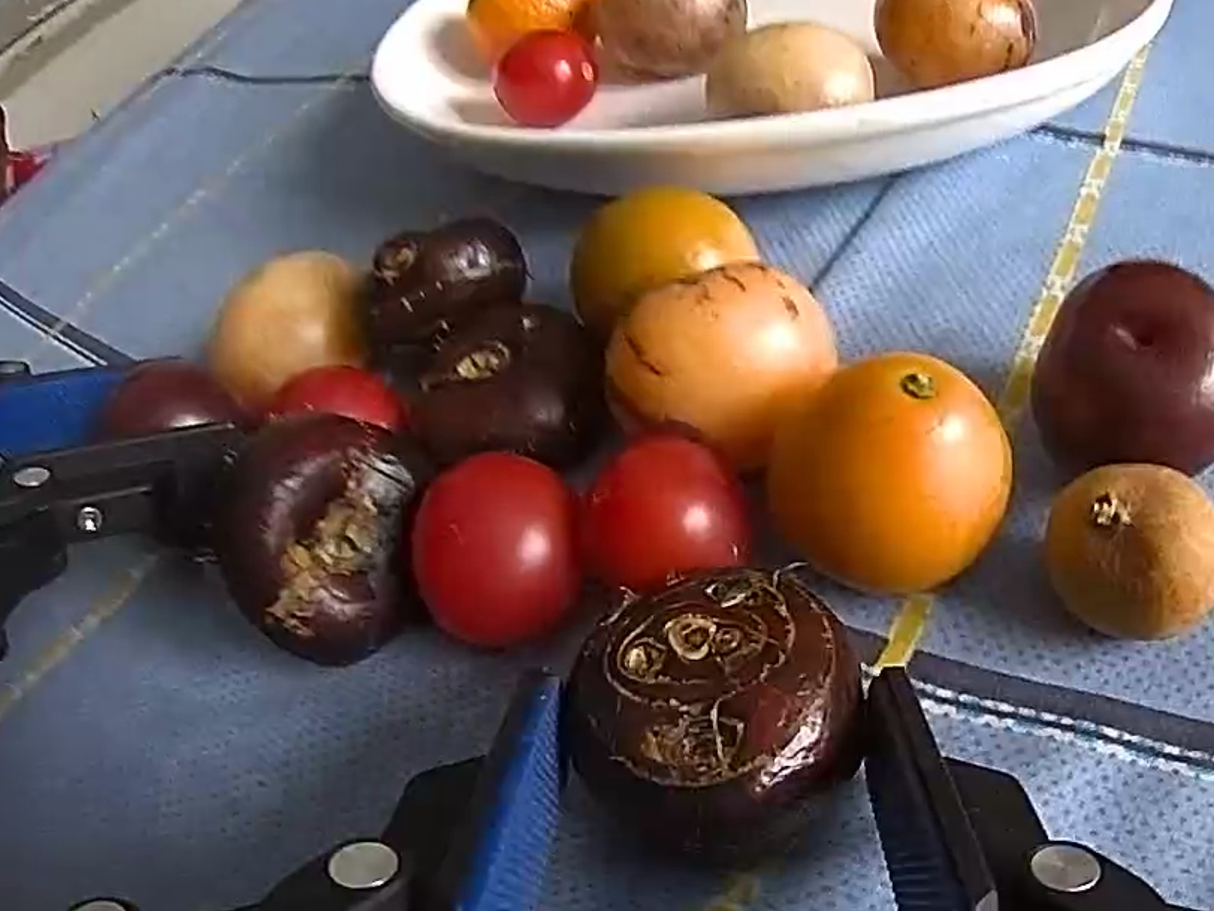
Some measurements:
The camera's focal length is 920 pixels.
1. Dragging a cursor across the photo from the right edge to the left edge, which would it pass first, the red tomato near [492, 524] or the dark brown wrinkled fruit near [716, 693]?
the dark brown wrinkled fruit
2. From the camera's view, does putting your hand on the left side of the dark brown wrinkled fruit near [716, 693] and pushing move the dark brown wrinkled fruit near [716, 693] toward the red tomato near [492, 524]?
no
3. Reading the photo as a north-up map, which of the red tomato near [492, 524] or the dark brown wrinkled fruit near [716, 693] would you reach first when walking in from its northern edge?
the red tomato
